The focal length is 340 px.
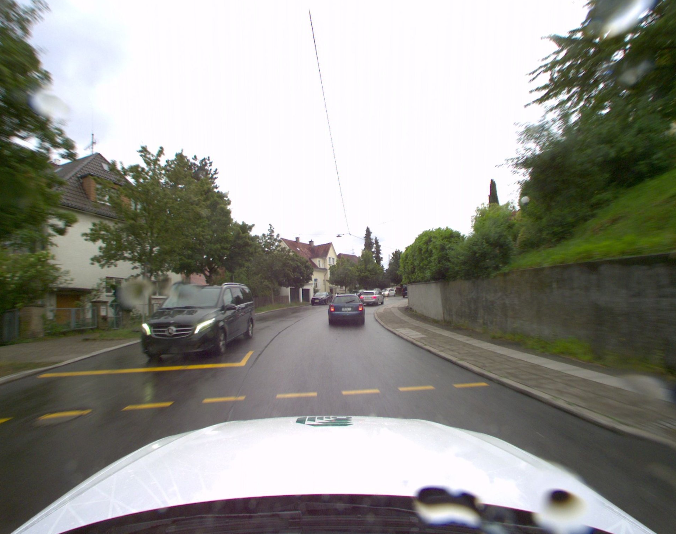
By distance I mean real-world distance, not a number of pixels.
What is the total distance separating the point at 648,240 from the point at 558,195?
172 inches

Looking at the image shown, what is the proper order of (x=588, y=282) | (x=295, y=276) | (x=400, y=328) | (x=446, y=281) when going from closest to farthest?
(x=588, y=282) → (x=400, y=328) → (x=446, y=281) → (x=295, y=276)

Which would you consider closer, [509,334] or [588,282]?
[588,282]

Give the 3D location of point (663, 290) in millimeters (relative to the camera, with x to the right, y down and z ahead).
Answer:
(5139, 380, 5684)

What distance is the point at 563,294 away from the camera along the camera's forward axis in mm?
7633

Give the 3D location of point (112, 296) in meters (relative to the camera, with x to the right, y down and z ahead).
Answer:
(-14.33, 1.84, 20.76)

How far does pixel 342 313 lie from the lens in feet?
49.9

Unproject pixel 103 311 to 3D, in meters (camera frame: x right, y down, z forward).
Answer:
(-11.73, 2.20, 16.35)

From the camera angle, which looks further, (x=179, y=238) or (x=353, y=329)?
(x=179, y=238)

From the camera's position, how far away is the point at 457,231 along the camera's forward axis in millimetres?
14936

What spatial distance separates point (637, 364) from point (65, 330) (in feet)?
61.1

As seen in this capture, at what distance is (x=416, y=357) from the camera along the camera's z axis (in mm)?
7891

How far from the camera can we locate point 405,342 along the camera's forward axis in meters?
10.2

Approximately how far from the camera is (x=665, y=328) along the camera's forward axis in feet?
18.4

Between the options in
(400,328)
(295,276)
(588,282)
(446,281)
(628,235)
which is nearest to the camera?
(628,235)

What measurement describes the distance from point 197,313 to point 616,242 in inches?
357

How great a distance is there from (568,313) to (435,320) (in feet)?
24.4

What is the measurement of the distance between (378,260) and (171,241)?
54478 millimetres

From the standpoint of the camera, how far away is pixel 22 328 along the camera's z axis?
39.4 feet

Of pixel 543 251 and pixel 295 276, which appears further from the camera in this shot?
pixel 295 276

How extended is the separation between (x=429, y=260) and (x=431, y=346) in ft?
24.0

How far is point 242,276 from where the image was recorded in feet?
111

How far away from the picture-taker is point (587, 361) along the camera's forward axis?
6.57 meters
